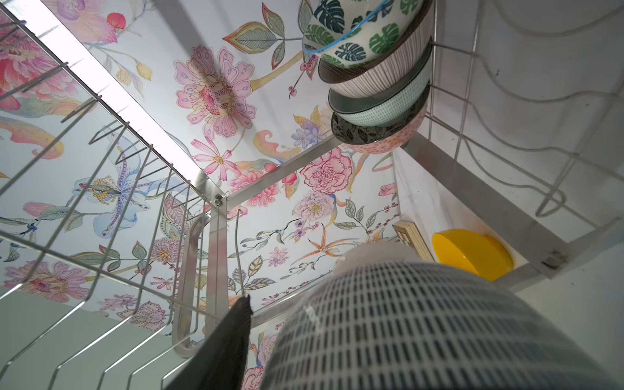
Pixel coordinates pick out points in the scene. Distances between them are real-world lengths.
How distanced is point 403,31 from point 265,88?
11.42 inches

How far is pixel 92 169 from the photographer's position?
41.2 centimetres

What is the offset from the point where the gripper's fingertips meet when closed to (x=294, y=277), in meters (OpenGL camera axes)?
(-0.034, -0.272, -0.721)

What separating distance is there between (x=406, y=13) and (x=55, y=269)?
2.667ft

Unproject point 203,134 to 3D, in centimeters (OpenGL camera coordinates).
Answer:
(-19.9, 9.4, -43.1)

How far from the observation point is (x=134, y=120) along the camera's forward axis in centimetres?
26.2

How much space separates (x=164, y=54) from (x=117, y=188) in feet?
0.90

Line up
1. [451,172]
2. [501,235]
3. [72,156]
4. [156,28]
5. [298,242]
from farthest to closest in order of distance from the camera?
[298,242]
[72,156]
[156,28]
[451,172]
[501,235]

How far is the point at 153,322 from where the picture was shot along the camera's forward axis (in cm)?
74.2

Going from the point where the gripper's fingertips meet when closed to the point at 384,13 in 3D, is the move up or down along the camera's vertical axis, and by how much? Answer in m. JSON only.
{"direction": "up", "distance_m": 0.164}

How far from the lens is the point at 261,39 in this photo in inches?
14.44

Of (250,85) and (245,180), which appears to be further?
(245,180)

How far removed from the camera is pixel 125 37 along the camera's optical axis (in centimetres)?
31.8

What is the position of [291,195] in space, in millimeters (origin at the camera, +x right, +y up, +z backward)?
(-33, -25, -587)

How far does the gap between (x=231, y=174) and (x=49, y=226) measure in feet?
1.24

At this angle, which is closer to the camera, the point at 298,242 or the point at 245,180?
the point at 245,180

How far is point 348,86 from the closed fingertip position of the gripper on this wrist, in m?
0.18

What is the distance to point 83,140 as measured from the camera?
0.38 meters

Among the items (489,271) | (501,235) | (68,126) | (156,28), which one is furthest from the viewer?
(68,126)

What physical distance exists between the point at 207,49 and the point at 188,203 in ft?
1.04

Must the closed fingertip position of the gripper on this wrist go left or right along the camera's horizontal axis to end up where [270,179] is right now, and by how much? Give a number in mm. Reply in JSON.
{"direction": "left", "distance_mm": 55}

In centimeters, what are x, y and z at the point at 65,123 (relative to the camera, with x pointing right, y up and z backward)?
(-39.4, 9.4, -35.9)

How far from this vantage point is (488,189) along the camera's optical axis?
8.18 inches

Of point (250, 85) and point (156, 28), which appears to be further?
point (250, 85)

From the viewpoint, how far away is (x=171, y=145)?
292 millimetres

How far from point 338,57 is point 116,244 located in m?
0.63

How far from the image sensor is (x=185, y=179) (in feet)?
1.07
